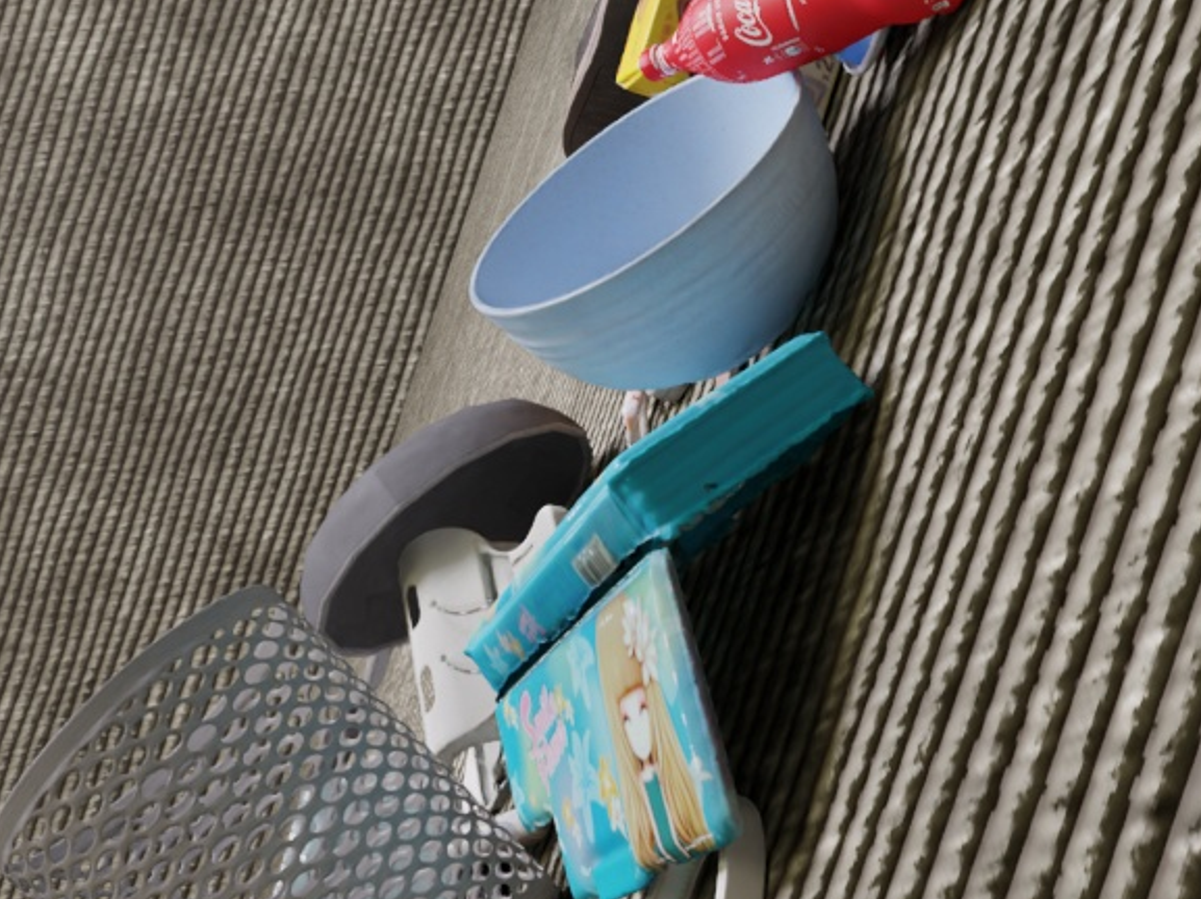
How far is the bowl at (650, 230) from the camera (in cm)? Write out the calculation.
Endpoints: (483, 246), (831, 244)
Real size: about 13.2 cm
Size in pixels = sqrt((831 - 483)^2 + (246 - 244)^2) = 348 px
Focal length: about 1910 px
Depth = focal length * real size / size in pixels = 1910 * 13.2 / 348 = 72.4 cm
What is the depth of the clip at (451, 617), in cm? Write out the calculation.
Endpoints: (555, 505), (478, 803)
Real size: about 15.0 cm
Size in pixels = sqrt((555 - 478)^2 + (803 - 505)^2) = 308 px
Depth = focal length * real size / size in pixels = 1910 * 15.0 / 308 = 93.0 cm
